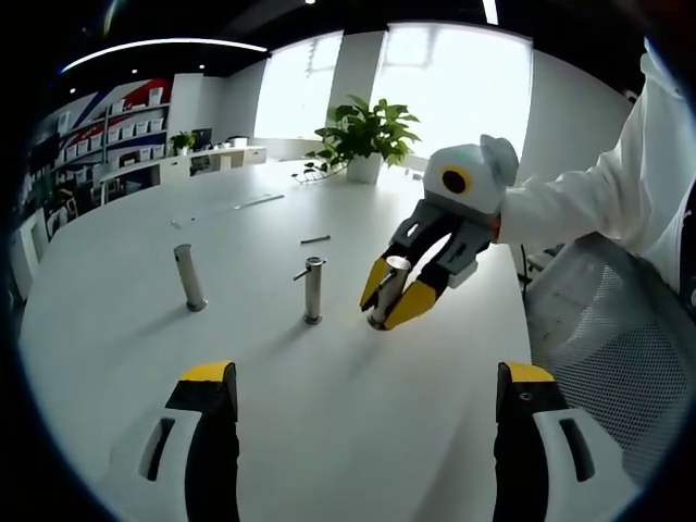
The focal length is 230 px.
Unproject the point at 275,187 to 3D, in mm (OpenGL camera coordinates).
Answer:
(-259, 234, -629)

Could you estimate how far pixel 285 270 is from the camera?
27.3 cm

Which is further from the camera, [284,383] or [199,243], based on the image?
[199,243]

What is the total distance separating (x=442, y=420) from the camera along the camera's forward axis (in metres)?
0.135

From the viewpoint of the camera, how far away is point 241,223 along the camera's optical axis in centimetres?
37.5

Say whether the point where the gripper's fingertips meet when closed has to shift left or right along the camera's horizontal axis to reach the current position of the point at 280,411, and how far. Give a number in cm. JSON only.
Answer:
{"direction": "left", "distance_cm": 5.9}

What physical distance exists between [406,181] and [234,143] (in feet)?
10.687

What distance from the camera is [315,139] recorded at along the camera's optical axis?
9.519 feet

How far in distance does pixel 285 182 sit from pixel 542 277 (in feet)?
2.483

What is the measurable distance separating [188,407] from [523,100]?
2819 mm

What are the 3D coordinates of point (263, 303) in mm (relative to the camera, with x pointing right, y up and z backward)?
(-99, -39, -214)

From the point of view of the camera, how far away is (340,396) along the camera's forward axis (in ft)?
0.479

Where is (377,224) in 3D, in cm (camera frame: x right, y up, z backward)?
(3.2, 8.4, -46.3)

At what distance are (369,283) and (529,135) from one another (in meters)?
2.538

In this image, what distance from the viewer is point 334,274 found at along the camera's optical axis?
28.1 cm

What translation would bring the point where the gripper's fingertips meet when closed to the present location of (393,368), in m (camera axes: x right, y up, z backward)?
(0.022, -0.026, -0.059)

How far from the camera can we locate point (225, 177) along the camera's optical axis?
72.2cm

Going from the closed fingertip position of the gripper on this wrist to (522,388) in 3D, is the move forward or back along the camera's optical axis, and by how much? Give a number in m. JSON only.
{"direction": "back", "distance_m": 0.046}

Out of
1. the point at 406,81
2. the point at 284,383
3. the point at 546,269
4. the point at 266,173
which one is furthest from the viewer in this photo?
the point at 406,81

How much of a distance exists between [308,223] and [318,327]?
258 mm

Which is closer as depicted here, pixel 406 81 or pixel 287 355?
pixel 287 355

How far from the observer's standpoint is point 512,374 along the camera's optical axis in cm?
8.3

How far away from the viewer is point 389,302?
18.1 cm

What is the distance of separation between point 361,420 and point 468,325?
0.526 ft

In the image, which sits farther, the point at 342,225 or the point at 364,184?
the point at 364,184

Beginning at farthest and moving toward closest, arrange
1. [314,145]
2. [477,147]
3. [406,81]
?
[314,145], [406,81], [477,147]

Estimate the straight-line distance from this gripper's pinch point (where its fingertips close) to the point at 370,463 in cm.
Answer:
6.6
